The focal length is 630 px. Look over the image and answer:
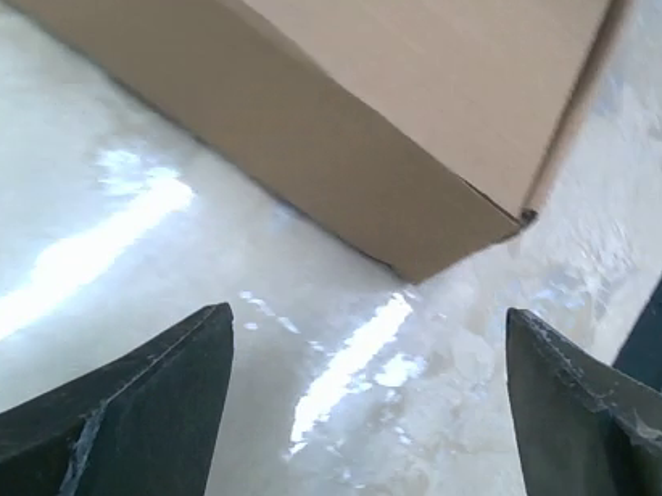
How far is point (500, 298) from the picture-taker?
0.246 metres

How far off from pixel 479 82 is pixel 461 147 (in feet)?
0.078

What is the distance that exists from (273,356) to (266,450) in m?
0.029

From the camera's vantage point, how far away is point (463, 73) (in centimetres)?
18.1

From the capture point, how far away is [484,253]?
249mm

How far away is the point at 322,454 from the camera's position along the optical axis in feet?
0.677

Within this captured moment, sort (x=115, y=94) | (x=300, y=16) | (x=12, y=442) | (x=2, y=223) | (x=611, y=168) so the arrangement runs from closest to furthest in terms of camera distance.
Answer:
(x=12, y=442) < (x=300, y=16) < (x=2, y=223) < (x=115, y=94) < (x=611, y=168)

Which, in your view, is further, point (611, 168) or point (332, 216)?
point (611, 168)

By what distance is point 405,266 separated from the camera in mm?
222

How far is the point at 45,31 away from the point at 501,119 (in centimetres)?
14.7

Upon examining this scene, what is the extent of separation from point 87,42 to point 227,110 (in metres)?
0.049

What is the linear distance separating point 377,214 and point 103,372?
0.375 feet

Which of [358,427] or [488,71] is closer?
[488,71]

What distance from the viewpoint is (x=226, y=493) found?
0.193 meters

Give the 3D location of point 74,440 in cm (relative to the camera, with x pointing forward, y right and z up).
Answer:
(8.1, -3.1, -2.3)

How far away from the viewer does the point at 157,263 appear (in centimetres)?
20.2

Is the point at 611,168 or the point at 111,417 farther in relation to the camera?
the point at 611,168

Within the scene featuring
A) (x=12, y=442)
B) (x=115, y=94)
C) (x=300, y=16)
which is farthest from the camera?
(x=115, y=94)

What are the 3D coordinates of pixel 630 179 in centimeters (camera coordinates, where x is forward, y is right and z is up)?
(29.2, 14.7, 3.3)

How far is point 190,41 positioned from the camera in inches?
6.99

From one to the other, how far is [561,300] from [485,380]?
53 mm

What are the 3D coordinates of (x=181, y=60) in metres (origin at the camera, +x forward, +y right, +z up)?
(0.186, -0.043, 0.055)

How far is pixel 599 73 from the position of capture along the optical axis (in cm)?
20.4
